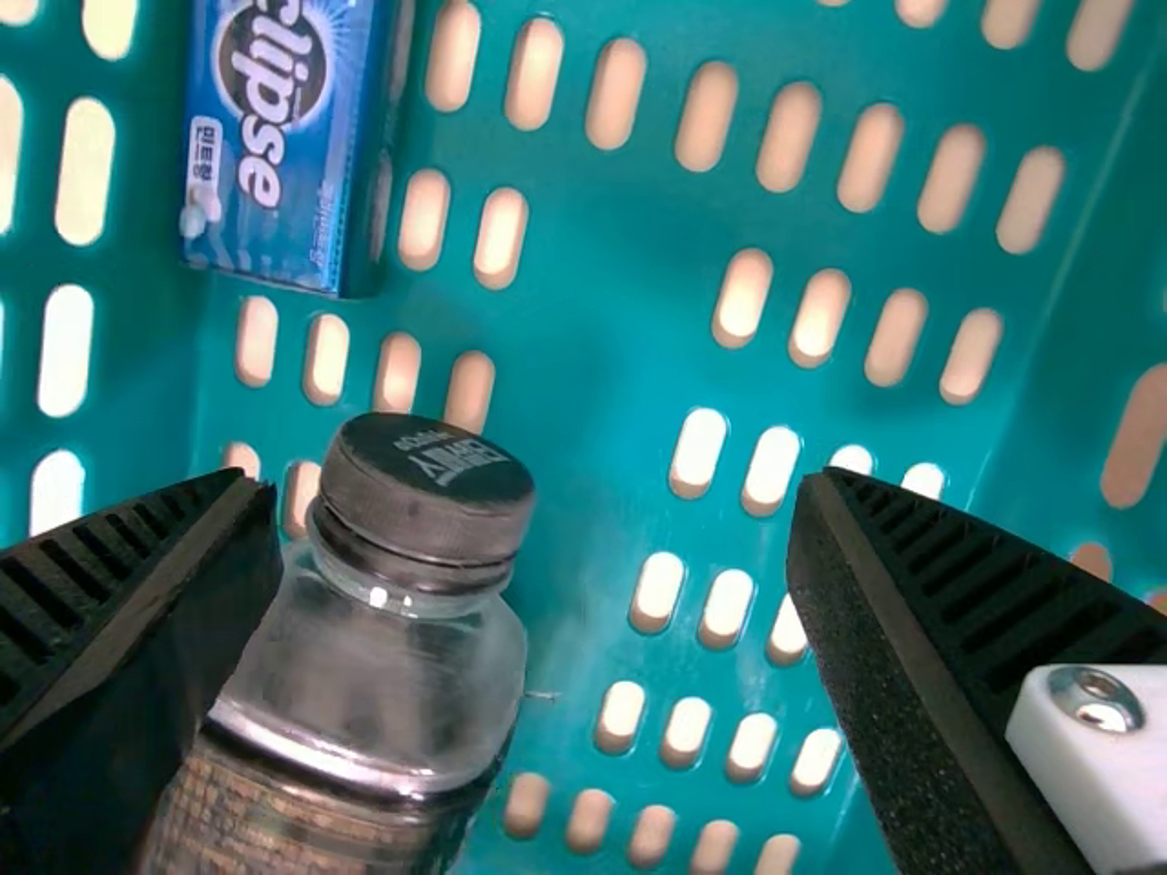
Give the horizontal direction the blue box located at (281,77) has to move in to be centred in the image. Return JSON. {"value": "right"}
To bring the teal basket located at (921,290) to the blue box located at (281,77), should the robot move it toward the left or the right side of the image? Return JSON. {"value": "left"}
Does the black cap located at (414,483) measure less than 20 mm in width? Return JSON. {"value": false}
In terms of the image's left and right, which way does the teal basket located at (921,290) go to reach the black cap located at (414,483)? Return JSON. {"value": "left"}
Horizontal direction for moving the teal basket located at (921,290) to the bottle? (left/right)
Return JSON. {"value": "left"}
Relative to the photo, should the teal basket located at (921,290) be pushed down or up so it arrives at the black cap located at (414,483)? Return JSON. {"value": "down"}
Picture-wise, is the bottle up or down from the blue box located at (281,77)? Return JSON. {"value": "down"}
